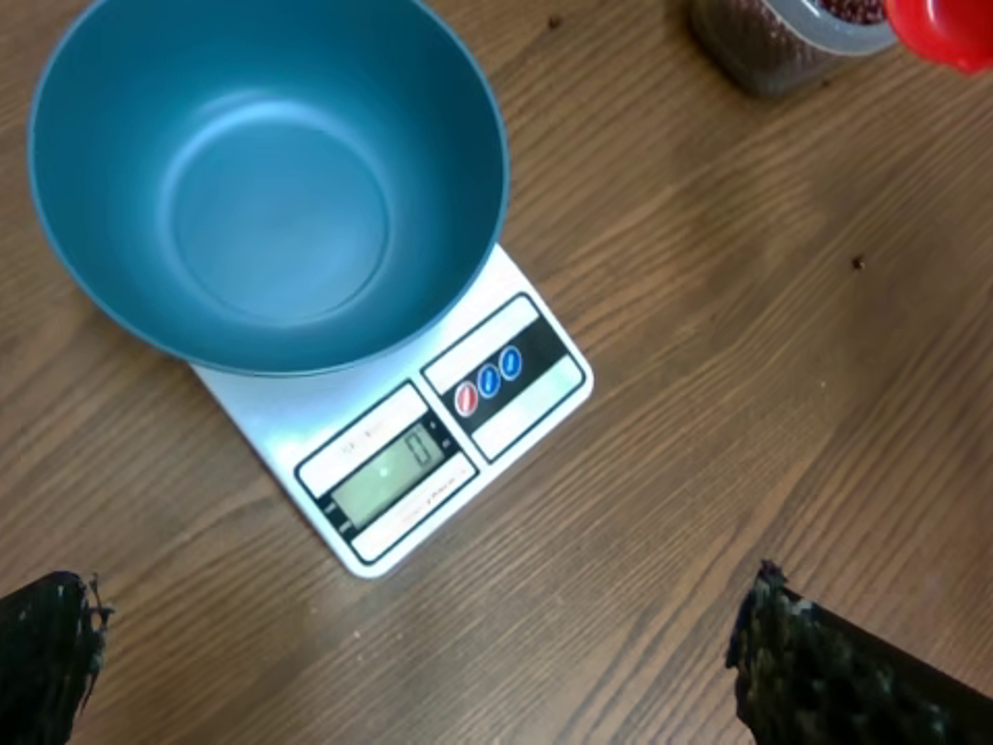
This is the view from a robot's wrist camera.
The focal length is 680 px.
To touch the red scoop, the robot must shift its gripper 18.2 cm right, 7.6 cm up and 17.7 cm forward.
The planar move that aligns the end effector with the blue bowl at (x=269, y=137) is 6.9 cm left and 3.5 cm up.
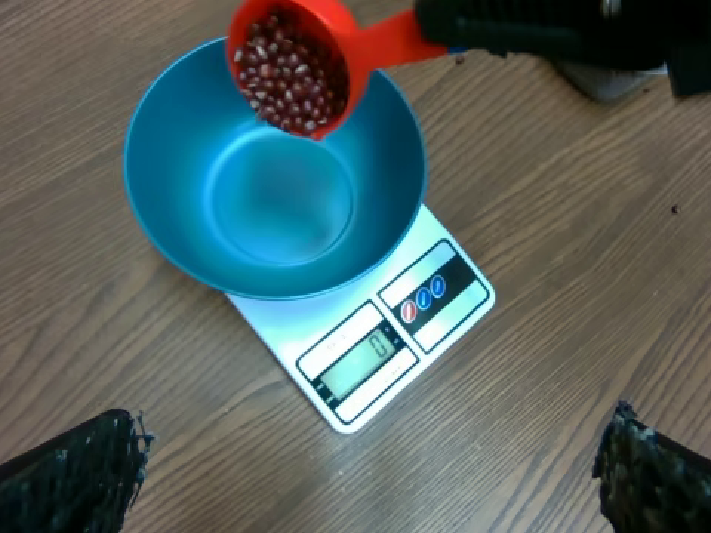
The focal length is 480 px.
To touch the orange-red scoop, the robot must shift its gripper 0.4 cm right, 6.8 cm up and 13.0 cm forward.
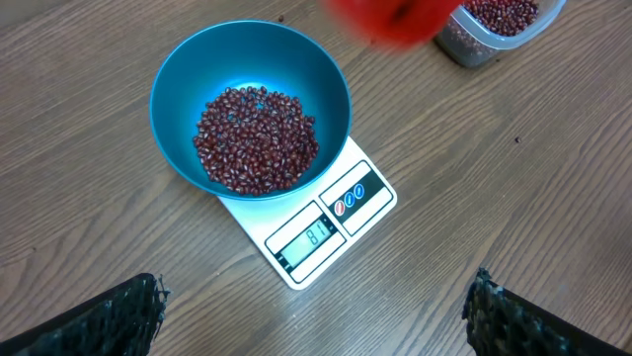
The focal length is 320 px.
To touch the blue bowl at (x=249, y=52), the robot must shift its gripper 6.7 cm left, 4.5 cm up and 26.6 cm forward.
